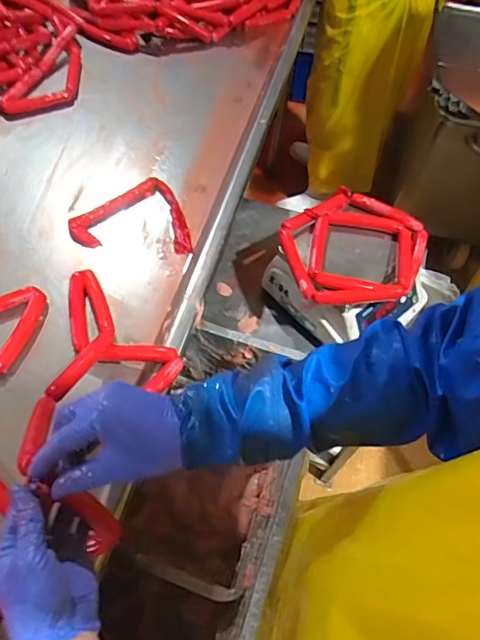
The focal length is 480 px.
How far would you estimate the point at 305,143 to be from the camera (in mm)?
1880

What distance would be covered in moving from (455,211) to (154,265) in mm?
1199

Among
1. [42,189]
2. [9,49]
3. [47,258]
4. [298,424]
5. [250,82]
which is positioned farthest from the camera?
[250,82]

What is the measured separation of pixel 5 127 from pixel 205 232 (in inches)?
19.19

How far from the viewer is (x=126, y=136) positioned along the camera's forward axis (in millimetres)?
1012

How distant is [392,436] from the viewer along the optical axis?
46.9 cm

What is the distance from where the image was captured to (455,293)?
0.99 metres

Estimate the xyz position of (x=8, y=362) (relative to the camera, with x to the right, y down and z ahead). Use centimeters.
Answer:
(-33.7, 6.2, 70.7)

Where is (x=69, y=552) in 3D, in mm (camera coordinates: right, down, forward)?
(-166, 226, 473)

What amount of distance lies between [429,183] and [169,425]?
4.526ft

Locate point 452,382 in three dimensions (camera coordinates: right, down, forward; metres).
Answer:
(0.167, 0.049, 0.382)

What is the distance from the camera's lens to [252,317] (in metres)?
0.97

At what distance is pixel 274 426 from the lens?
428mm

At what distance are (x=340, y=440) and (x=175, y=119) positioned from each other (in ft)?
2.84

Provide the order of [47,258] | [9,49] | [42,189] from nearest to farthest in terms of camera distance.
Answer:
[47,258]
[42,189]
[9,49]

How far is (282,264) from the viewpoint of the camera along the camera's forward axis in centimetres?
89.3

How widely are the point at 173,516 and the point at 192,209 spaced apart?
1.847 feet

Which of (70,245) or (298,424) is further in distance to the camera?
(70,245)

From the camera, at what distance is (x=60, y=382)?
60.1 centimetres

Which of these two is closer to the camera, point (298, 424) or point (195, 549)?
point (298, 424)

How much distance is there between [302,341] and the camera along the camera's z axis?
943 millimetres

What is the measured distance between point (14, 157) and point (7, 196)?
10.0 cm

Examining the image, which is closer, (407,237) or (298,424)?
(298,424)
